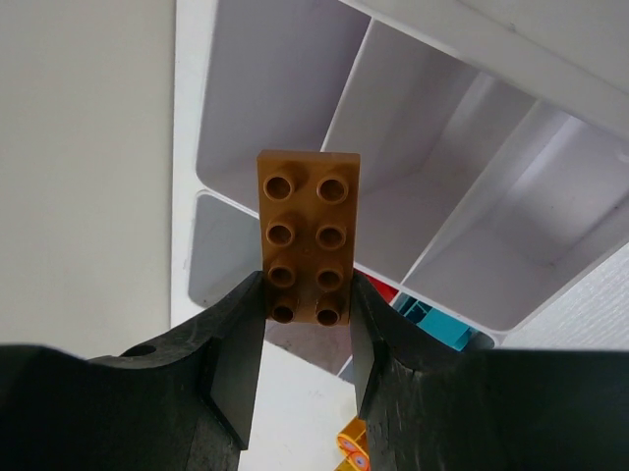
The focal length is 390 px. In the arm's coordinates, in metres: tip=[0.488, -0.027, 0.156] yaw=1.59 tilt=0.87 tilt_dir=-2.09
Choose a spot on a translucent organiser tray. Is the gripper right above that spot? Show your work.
Translucent organiser tray: at (484, 144)
Where the gripper would land: (308, 282)
Error right in the picture: about 0.003 m
Error up in the picture: about 0.031 m
Picture right, in the arm's axes = (cos(yaw), sin(yaw)) = (cos(1.59), sin(1.59)) = (-0.019, 1.000)
Picture up, in the arm's axes = (-sin(yaw), cos(yaw)) = (-1.000, -0.019)
Move = error right * picture right + error up * picture up = 0.003 * (-0.019, 1.000) + 0.031 * (-1.000, -0.019) = (-0.031, 0.002) m
Target = tip + move = (0.488, -0.027) + (-0.031, 0.002) = (0.457, -0.025) m
Length of the move = sqrt((-0.031)^2 + 0.002^2) = 0.031 m
Lined up (within 0.02 m)? 0.031 >= 0.02, so no
